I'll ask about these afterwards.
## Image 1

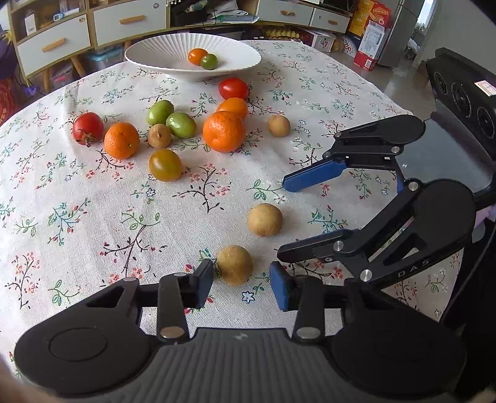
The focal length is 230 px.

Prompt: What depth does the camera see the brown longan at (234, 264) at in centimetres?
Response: 14.9 cm

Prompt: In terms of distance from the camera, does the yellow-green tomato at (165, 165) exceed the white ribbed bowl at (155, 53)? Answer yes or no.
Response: No

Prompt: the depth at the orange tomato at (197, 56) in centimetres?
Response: 29.8 cm

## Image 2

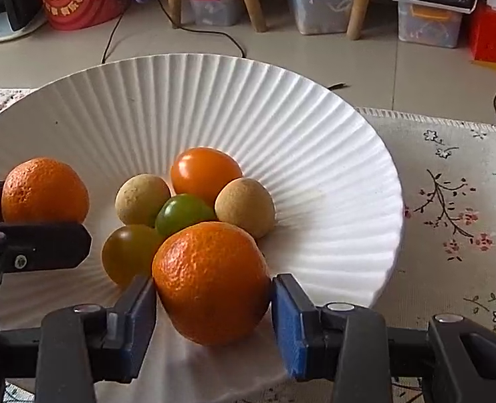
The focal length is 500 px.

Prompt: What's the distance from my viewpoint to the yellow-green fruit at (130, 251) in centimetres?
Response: 19.2 cm

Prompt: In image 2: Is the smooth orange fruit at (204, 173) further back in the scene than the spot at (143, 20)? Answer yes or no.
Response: No

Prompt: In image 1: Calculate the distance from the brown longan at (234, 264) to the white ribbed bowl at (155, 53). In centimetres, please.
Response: 35.5 cm

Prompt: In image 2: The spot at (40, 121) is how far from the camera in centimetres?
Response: 24.8 cm

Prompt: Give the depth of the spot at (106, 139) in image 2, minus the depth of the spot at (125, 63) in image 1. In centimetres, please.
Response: -6.2 cm

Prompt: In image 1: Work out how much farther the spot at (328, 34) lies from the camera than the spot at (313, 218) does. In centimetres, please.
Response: 109.3 cm

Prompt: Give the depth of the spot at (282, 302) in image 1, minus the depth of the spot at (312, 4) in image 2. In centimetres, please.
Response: -93.9 cm

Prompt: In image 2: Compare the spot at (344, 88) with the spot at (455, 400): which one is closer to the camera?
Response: The spot at (455, 400)

